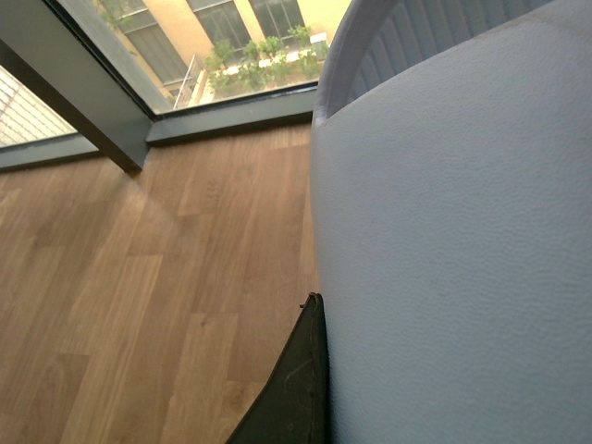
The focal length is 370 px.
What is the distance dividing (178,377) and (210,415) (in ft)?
0.362

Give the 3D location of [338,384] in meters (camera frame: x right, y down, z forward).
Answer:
(0.009, 0.031, 0.074)

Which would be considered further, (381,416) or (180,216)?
(180,216)

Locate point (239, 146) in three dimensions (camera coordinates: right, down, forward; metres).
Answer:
(-0.159, -0.229, 1.046)

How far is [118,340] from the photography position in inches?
32.99

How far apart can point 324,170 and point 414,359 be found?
0.046 meters

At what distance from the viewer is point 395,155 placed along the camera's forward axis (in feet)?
0.233

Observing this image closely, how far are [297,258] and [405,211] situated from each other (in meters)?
0.720

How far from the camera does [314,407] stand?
2.43 inches

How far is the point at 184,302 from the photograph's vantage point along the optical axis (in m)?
0.828

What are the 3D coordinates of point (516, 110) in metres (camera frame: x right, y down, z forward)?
(0.038, -0.020, 0.062)

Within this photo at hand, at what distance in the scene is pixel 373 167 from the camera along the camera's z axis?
0.243ft

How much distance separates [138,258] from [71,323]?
22.5 cm

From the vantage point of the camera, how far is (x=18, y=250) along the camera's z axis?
3.754ft

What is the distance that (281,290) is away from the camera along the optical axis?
0.756 meters

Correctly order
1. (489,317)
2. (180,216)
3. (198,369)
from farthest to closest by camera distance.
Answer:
1. (180,216)
2. (198,369)
3. (489,317)

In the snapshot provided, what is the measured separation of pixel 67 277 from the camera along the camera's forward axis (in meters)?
1.005

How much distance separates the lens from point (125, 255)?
97.4cm

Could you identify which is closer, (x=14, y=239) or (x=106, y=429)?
(x=106, y=429)

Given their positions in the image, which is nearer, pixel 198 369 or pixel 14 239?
pixel 198 369

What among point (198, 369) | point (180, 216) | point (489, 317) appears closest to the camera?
point (489, 317)

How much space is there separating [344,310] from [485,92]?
0.158 feet

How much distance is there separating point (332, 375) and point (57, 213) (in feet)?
4.423
